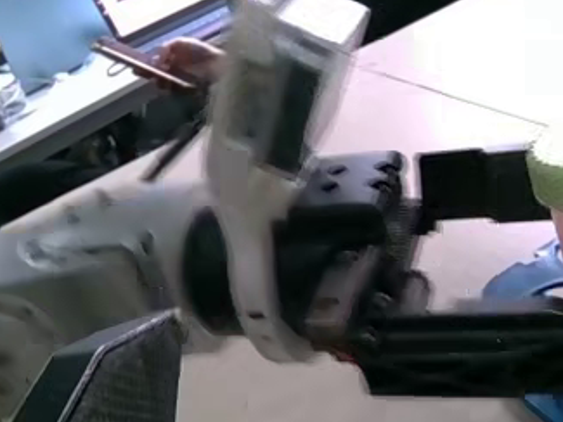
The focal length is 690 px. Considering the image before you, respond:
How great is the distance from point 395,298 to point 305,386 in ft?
0.411

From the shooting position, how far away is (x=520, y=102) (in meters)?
0.499

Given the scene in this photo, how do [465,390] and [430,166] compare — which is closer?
[465,390]

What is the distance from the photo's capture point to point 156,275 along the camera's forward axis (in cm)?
21.3

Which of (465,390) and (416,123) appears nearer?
(465,390)

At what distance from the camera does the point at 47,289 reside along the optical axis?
8.14 inches

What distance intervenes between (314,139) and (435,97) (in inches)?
16.62

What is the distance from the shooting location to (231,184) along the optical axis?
183 millimetres

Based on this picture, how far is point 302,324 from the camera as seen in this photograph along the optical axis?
0.193 m

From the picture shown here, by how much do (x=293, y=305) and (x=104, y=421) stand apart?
0.393 feet

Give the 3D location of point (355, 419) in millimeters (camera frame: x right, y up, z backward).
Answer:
(31, -87, -277)

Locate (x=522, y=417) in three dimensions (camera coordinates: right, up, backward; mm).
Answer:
(92, -79, -248)

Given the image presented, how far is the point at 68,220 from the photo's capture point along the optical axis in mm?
230

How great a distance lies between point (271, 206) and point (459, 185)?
0.071m

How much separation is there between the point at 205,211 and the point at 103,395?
0.140 m

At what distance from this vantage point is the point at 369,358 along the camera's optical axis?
173mm

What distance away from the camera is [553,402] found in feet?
0.765

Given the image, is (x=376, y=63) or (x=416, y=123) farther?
(x=376, y=63)

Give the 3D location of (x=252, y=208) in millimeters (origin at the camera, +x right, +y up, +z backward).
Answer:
(-7, 0, -185)

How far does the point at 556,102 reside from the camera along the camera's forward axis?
479mm

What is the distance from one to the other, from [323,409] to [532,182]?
15.0cm

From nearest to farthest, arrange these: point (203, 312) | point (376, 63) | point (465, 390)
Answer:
1. point (465, 390)
2. point (203, 312)
3. point (376, 63)

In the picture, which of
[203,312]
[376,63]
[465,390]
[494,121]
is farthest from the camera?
[376,63]
